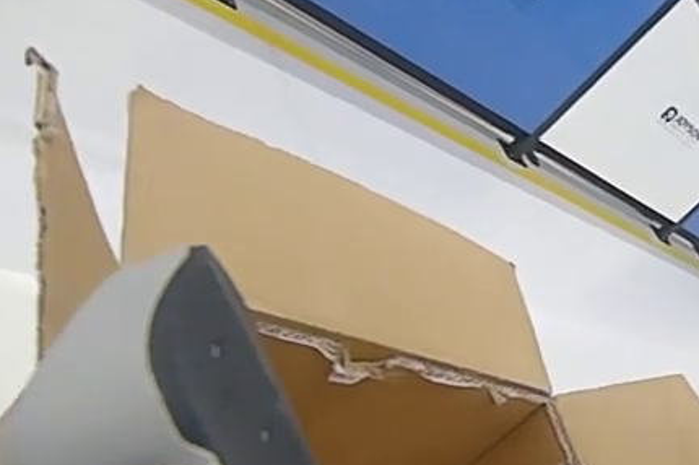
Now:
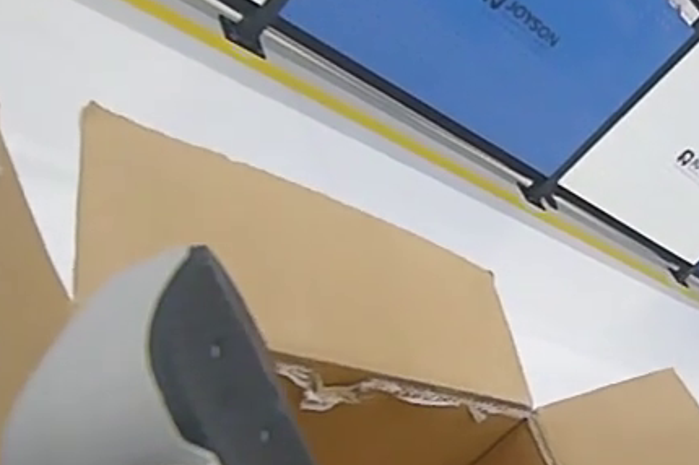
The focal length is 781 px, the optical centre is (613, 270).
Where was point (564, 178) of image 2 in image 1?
[546, 134]
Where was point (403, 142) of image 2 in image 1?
[382, 97]
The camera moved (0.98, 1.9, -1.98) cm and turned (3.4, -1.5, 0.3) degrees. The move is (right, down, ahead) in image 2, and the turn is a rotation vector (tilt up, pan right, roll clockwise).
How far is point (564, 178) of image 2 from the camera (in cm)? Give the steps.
In image 1: (546, 134)
Lens distortion: small
Without the rotation = (546, 134) rotated by (-3.4, 1.5, -0.3) degrees = (566, 182)
Shift in y = 182 − 178 = 4 px, too small to triangulate
Depth ≈ 367.9 cm
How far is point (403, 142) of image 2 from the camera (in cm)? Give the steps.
In image 1: (382, 97)
Lens distortion: small
Without the rotation = (382, 97) rotated by (-3.4, 1.5, -0.3) degrees = (406, 147)
Shift in y = 147 − 142 = 5 px, too small to triangulate
Depth ≈ 291.7 cm
